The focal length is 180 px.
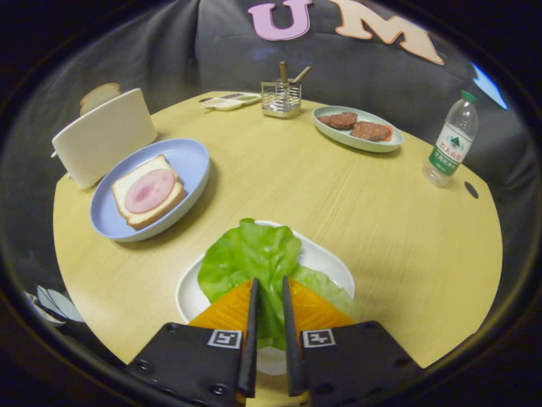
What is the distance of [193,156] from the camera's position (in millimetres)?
277

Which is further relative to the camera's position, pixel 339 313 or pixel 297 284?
pixel 297 284

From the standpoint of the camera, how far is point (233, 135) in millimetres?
362

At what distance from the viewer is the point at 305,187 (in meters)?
0.254

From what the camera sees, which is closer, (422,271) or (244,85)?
(422,271)

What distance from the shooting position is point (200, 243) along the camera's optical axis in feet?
0.652

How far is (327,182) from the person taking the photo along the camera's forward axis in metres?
0.256

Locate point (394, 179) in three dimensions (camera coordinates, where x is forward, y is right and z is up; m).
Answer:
(0.252, 0.201, 0.047)

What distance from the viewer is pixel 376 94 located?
415 mm

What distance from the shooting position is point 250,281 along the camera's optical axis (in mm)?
135

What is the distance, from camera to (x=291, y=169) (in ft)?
0.916

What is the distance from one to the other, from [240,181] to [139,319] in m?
0.257

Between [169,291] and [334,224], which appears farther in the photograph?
[334,224]

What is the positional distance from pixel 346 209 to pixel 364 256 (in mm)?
74

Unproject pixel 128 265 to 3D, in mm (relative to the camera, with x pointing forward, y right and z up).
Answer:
(173, -186, -90)

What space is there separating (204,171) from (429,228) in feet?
1.059

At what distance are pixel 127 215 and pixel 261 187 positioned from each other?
0.637 ft

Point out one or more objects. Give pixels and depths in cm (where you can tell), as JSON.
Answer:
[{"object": "blue plate", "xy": [191, 155], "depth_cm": 28.0}, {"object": "pale green plate", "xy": [388, 146], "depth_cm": 26.5}, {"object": "green lettuce leaf", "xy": [247, 254], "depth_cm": 15.8}, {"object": "wire utensil holder", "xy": [281, 97]}, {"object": "water bottle", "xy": [451, 141]}, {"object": "white tray", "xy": [329, 263], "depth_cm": 17.0}]
